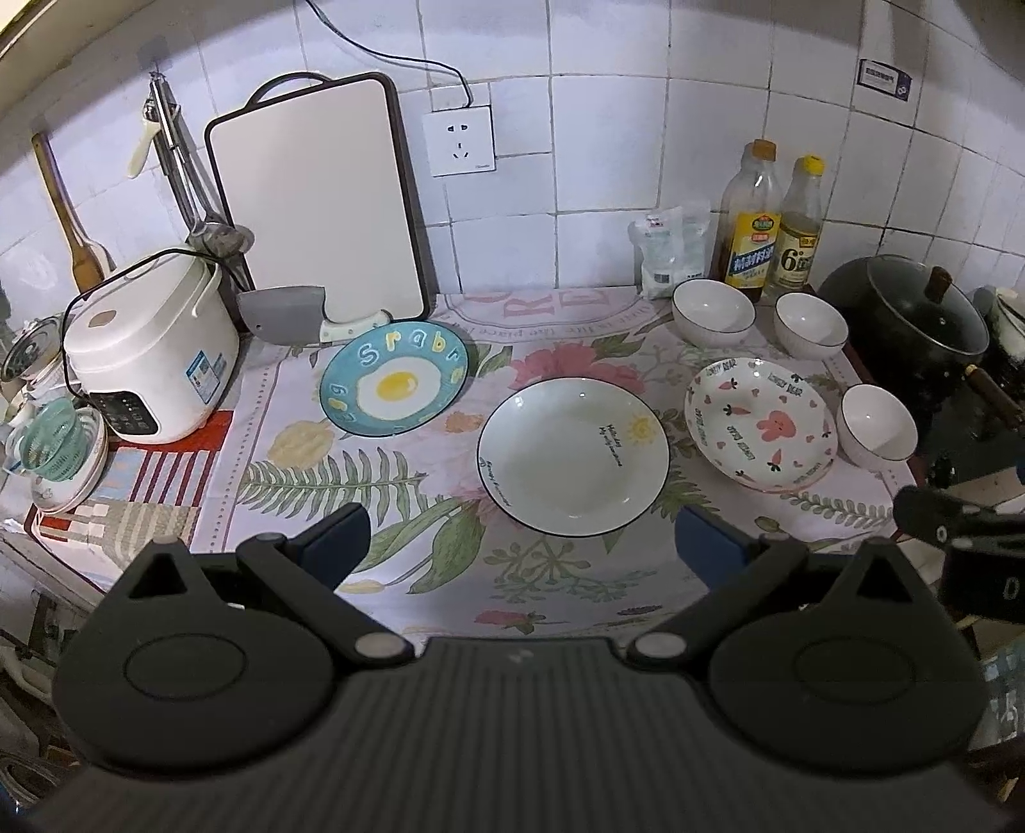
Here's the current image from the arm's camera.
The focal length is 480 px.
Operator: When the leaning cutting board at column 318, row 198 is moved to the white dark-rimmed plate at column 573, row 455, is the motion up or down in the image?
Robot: down
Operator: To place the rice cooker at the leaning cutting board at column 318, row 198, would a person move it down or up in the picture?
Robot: up
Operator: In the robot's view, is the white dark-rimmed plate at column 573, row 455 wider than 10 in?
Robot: no
